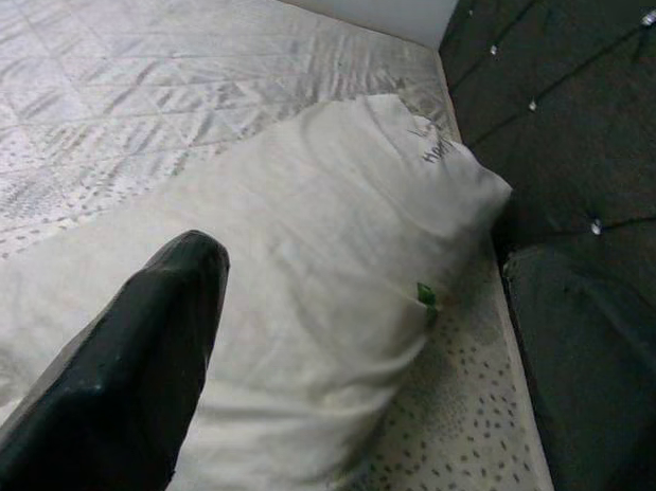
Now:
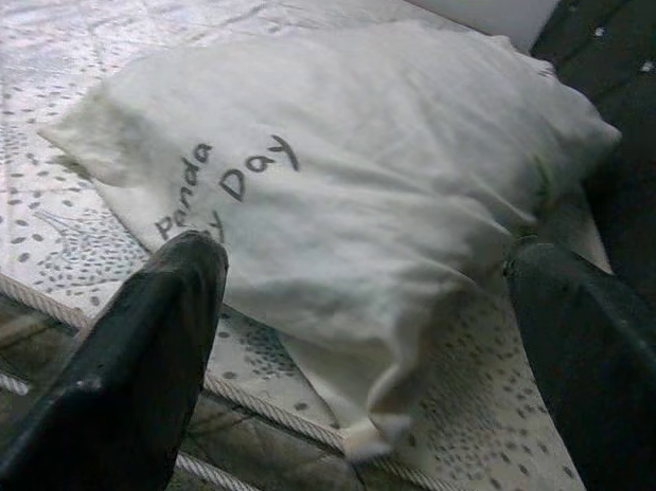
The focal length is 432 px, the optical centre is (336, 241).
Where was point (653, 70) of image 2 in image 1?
[537, 110]
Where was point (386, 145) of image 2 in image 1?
[257, 361]
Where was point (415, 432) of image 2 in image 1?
out of view
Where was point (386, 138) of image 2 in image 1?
[257, 350]
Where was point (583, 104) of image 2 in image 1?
[471, 171]
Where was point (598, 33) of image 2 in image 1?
[493, 51]
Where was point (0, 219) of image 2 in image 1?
out of view
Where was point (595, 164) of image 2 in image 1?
[490, 226]
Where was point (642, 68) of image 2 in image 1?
[529, 106]
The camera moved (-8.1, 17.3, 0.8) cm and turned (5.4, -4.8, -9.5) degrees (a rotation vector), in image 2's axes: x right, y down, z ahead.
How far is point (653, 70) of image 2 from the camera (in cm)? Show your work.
Same point in image 1: (537, 110)
Lens distortion: small
Without the rotation = (537, 110) rotated by (-5.4, 4.8, 9.5) degrees = (594, 187)
Shift in y = 187 - 70 = 117 px
Pixels from centre = 187 - 241 = -54 px
Depth = (focal length * move down - pixels from centre * move ahead) / shift = (432 * 17.3 - (-54) * 0.8) / 117 = (7473.6 - (-43.2)) / 117 = 7516.8 / 117 = 64.2 cm
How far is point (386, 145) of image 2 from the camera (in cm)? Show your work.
Same point in image 1: (257, 361)
Lens distortion: small
Without the rotation = (257, 361) rotated by (-5.4, 4.8, 9.5) degrees = (270, 392)
Shift in y = 392 - 145 = 247 px
Pixels from centre = 392 - 241 = 151 px
Depth = (focal length * move down - pixels from centre * move ahead) / shift = (432 * 17.3 - 151 * 0.8) / 247 = (7473.6 - 120.8) / 247 = 7352.8 / 247 = 29.8 cm
